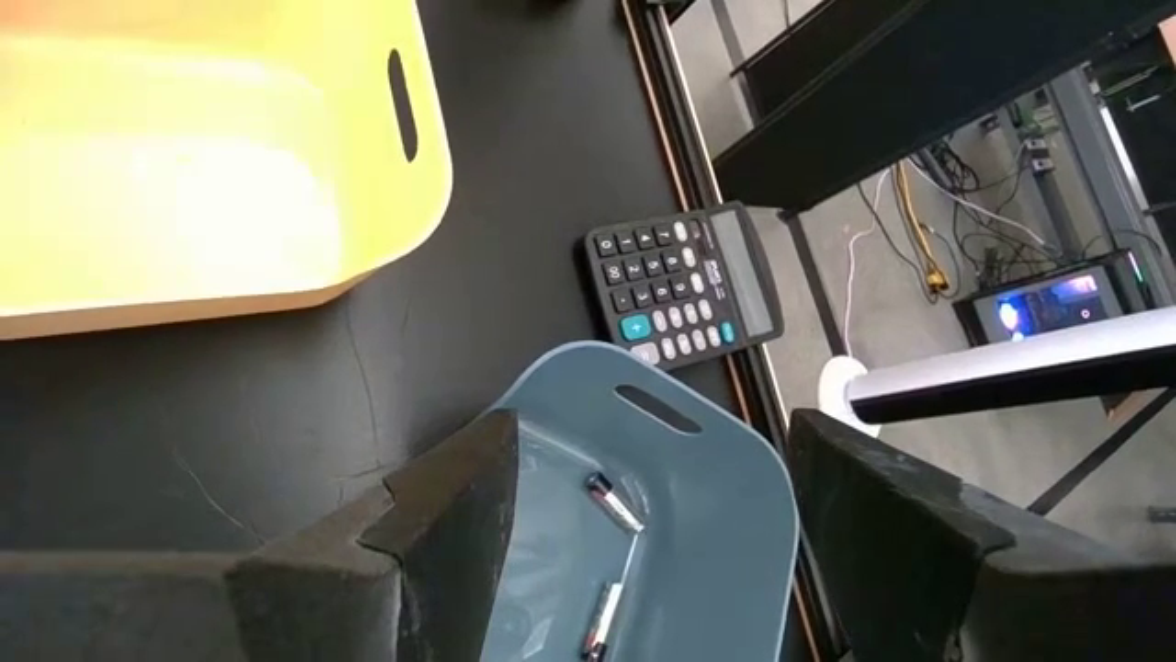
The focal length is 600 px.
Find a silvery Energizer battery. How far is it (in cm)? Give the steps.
Pixel: (598, 484)
Opposite edges: (590, 477), (637, 532)
Apparent size = √((637 − 590)² + (532 − 477)²) = 72 px
Actual size ≈ 5.2 cm
Depth = focal length × actual size / apparent size = 600 × 5.2 / 72 = 43.3 cm
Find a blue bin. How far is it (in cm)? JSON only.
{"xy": [691, 467], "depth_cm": 38.3}
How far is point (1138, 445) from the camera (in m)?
3.185
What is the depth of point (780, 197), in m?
1.803
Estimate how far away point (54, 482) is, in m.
0.274
